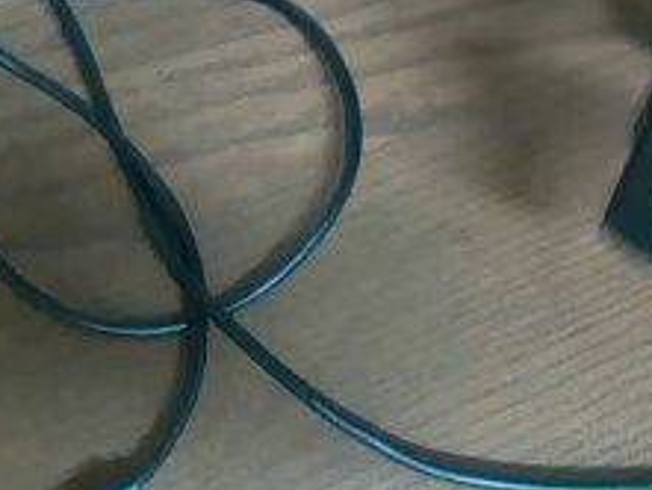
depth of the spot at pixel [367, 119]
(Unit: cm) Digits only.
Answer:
30.4
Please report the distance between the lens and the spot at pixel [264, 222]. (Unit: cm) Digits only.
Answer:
28.7
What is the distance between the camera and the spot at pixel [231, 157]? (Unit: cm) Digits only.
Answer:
29.3
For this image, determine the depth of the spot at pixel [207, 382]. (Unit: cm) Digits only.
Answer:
26.9
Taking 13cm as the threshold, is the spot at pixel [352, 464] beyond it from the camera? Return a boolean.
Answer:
true
